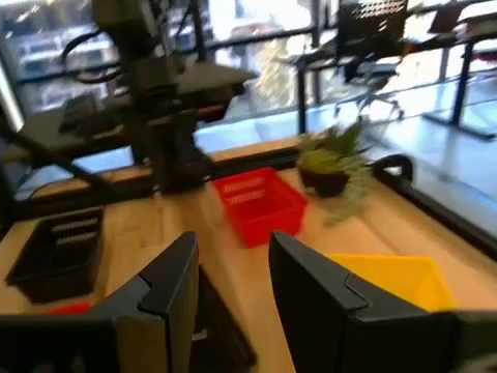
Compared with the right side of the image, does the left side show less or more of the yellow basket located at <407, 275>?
less

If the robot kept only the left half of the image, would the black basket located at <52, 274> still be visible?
yes

